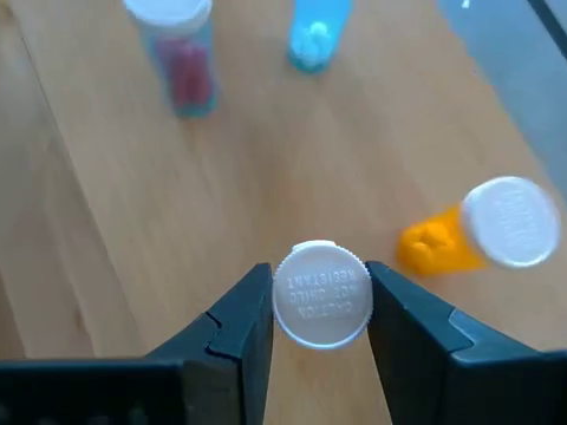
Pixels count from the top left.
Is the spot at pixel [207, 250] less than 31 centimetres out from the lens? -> yes
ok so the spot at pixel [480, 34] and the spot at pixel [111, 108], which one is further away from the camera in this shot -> spot at pixel [480, 34]
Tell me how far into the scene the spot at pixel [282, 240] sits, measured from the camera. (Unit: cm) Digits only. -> 15.9
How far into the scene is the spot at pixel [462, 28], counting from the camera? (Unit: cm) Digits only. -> 137.0
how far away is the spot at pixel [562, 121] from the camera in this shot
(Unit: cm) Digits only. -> 132.1
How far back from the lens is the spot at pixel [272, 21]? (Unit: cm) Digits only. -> 18.3
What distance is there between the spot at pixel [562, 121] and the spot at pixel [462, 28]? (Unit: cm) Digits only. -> 47.9
